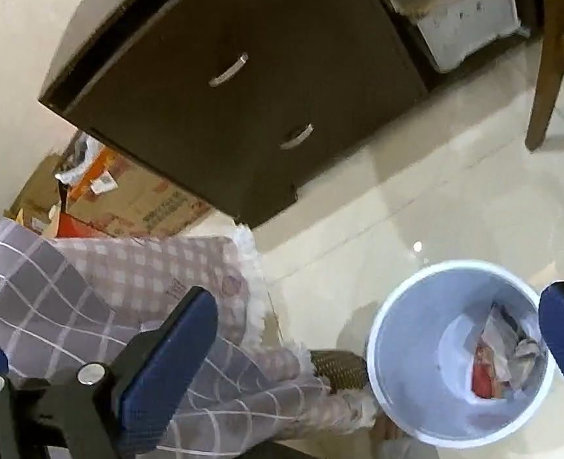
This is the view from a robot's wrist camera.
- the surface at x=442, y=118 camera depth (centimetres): 84.2
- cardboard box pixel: x=142, y=210
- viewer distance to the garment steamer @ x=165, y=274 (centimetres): No garment steamer in view.
